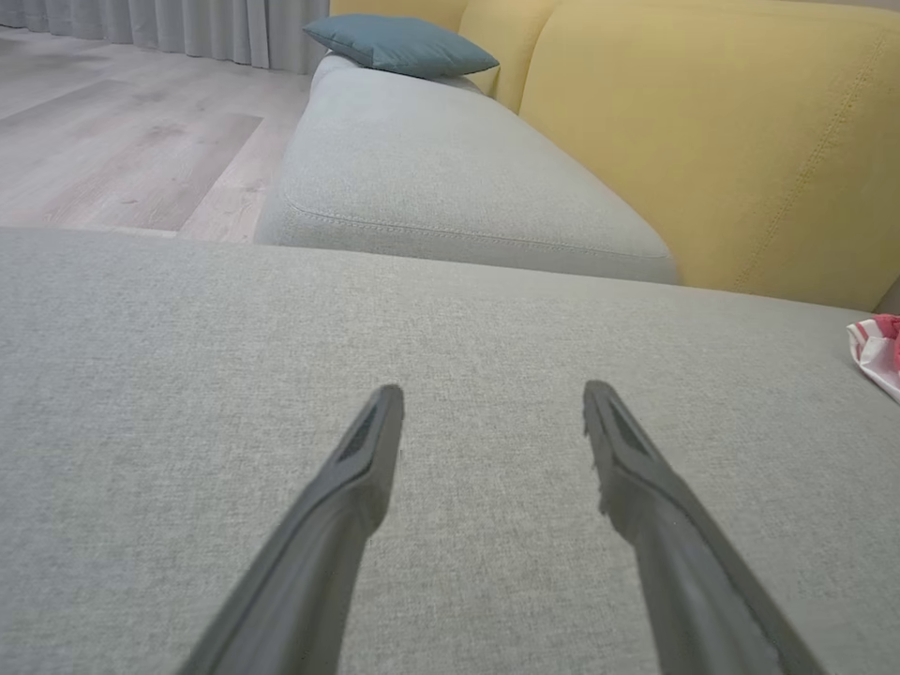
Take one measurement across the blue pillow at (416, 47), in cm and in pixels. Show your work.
Physical span ≈ 65.0 cm
Edge pixels: (306, 25), (497, 64)
Apparent span = √((497 - 306)² + (64 - 25)²) = 195 px
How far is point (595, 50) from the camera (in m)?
1.008
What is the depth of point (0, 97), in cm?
152.2
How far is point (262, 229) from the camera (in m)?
0.535
